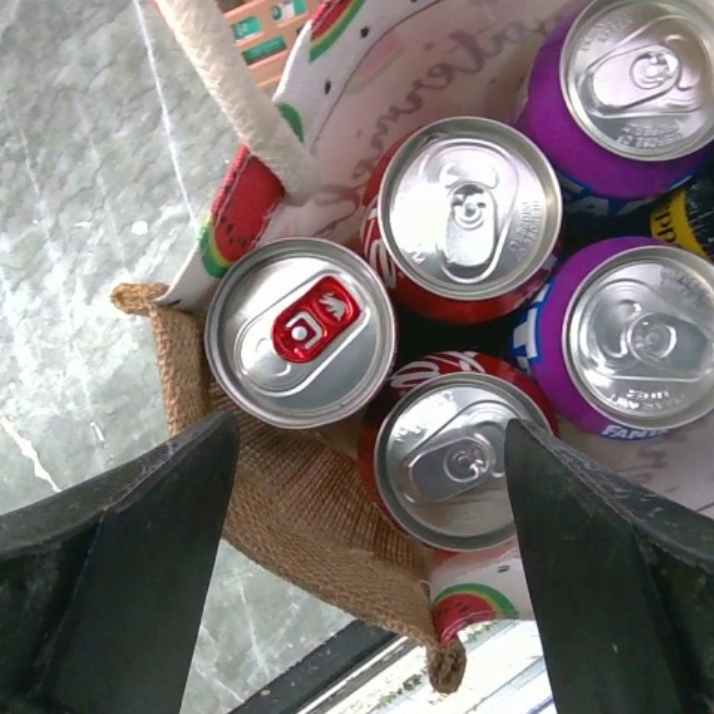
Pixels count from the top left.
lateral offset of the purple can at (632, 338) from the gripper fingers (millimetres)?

74 millimetres right

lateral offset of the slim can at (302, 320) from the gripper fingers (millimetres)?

21 millimetres left

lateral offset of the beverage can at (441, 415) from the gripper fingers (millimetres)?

18 millimetres right

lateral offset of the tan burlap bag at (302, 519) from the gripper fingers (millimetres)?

21 millimetres left

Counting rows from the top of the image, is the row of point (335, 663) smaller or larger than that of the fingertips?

larger

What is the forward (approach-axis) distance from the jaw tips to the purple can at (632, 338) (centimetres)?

3.3 centimetres

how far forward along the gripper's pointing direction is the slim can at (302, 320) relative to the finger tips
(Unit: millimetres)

26 millimetres

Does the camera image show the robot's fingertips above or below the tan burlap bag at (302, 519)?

above

